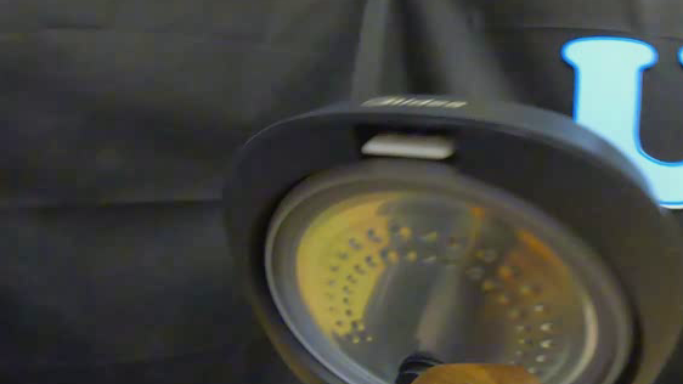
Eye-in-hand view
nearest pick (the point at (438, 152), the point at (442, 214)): The point at (438, 152).
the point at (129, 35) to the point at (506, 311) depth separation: 55.4 cm.
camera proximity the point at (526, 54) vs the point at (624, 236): The point at (624, 236).
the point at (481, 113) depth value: 11.6 cm.
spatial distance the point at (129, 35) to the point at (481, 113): 88.4 cm.
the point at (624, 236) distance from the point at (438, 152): 6.7 cm.
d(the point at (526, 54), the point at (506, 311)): 65.8 cm.
